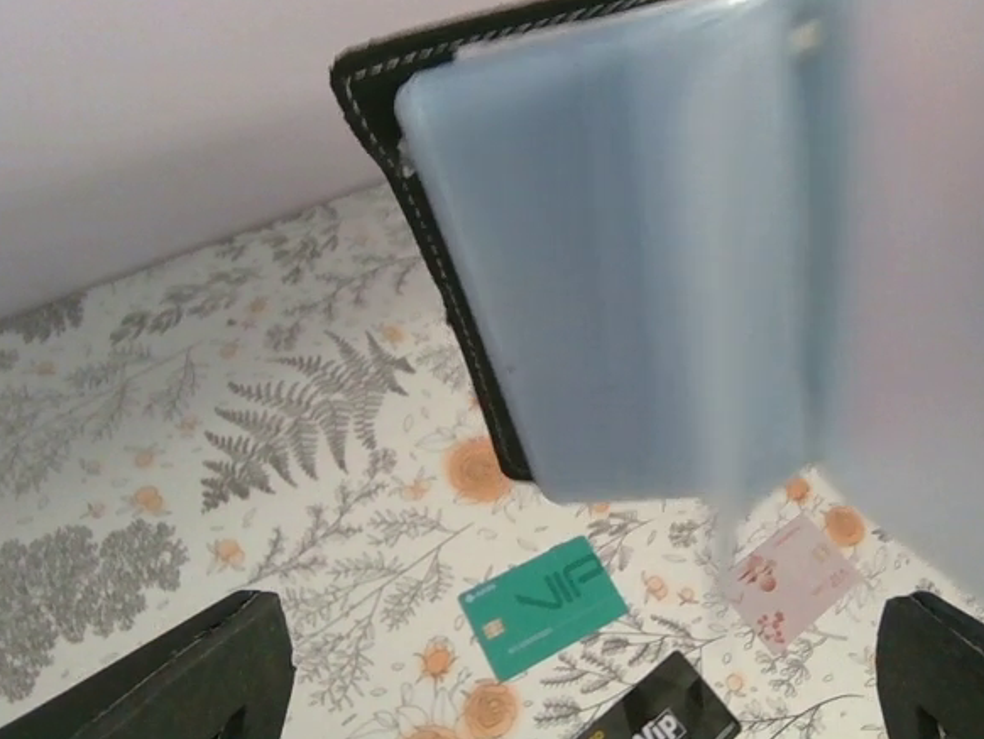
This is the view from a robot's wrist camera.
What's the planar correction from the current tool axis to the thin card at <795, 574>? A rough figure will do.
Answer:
In the tool frame, pointing the fingers straight at the thin card at <795, 574> calls for a shift of 13 cm right and 24 cm down.
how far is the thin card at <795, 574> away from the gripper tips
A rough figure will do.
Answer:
From the fingertips, the distance to the thin card at <795, 574> comes to 40 cm.
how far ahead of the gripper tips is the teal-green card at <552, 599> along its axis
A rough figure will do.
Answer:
In the pointing direction, the distance still to close between the jaws and the teal-green card at <552, 599> is 26 cm.
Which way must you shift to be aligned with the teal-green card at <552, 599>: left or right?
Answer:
In the photo, the teal-green card at <552, 599> is found to the left of the gripper.
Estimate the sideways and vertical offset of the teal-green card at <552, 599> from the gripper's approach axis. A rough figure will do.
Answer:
The alignment correction needed for the teal-green card at <552, 599> in the gripper's own frame is 2 cm left and 23 cm down.
